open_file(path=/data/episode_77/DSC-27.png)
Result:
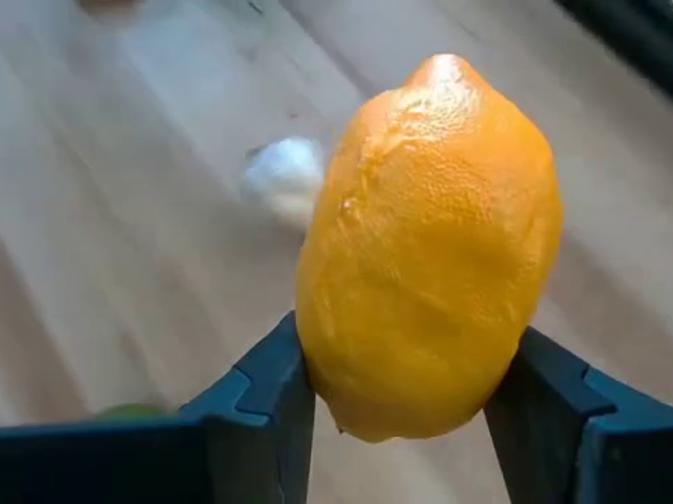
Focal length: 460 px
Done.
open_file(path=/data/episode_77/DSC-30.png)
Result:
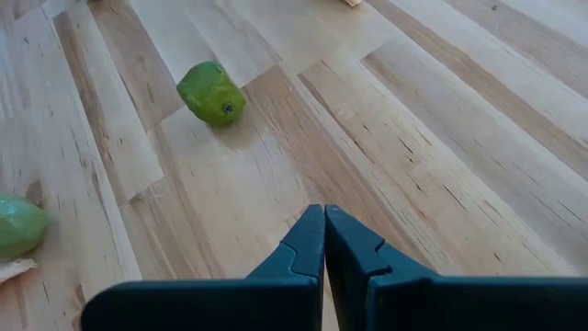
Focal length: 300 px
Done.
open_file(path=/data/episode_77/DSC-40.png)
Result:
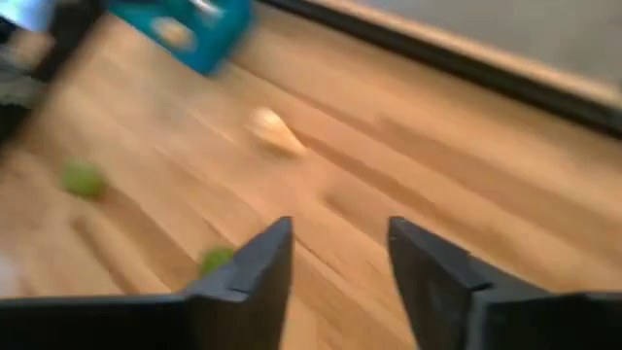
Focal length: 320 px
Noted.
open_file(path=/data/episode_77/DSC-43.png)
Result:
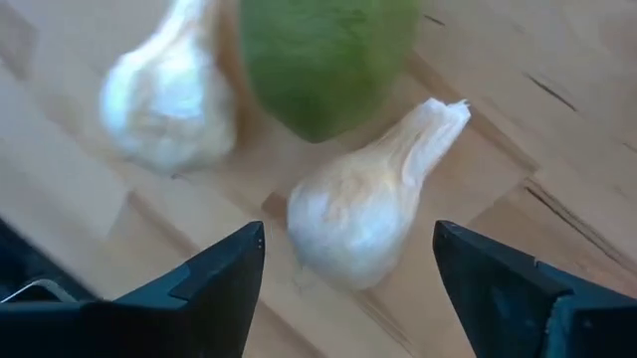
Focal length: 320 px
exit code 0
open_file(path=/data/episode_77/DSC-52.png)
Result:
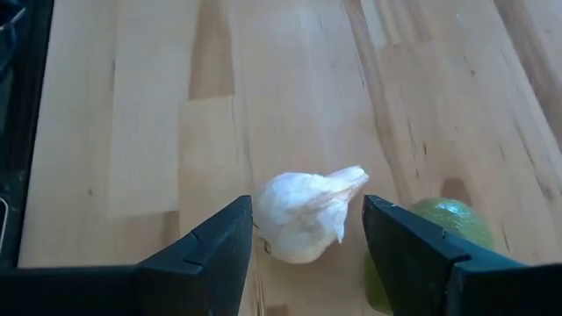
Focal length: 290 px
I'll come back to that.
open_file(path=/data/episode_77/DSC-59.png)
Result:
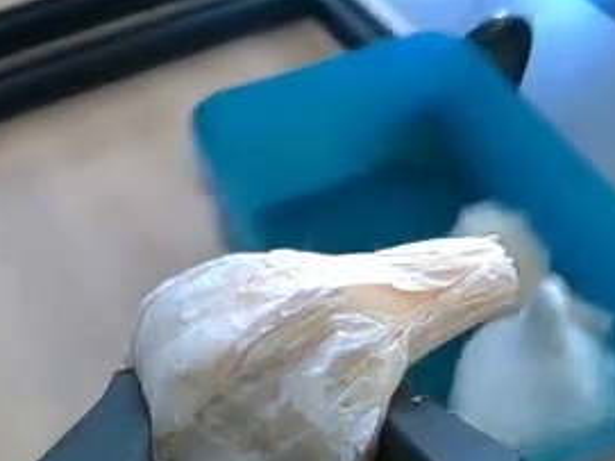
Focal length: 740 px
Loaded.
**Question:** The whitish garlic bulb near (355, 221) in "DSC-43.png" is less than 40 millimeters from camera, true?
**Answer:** no

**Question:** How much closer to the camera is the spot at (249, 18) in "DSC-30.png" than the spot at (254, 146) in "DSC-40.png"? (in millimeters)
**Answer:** 97 millimeters

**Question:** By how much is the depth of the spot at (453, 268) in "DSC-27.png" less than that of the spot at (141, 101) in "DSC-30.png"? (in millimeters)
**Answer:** 196 millimeters

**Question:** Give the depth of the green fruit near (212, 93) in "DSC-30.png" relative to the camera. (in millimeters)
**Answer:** 207 millimeters

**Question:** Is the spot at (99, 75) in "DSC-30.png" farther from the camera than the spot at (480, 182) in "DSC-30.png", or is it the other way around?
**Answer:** the spot at (99, 75) in "DSC-30.png"

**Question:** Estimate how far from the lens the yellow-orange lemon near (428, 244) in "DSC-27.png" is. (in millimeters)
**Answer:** 73 millimeters

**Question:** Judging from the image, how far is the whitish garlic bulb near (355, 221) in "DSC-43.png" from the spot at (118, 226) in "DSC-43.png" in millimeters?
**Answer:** 145 millimeters

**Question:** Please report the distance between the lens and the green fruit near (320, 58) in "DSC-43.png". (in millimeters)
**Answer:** 76 millimeters

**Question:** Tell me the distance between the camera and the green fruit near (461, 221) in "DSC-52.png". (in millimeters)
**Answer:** 119 millimeters

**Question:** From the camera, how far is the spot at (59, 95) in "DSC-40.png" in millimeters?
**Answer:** 529 millimeters

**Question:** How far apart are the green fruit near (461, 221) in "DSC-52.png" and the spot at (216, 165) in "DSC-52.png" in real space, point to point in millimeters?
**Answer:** 128 millimeters

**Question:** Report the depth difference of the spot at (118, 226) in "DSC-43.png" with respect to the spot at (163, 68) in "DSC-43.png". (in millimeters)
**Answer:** 80 millimeters

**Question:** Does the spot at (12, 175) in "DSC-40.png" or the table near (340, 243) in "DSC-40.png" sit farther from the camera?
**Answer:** the spot at (12, 175) in "DSC-40.png"

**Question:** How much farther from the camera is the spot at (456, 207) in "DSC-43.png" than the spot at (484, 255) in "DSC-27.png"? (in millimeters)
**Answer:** 46 millimeters

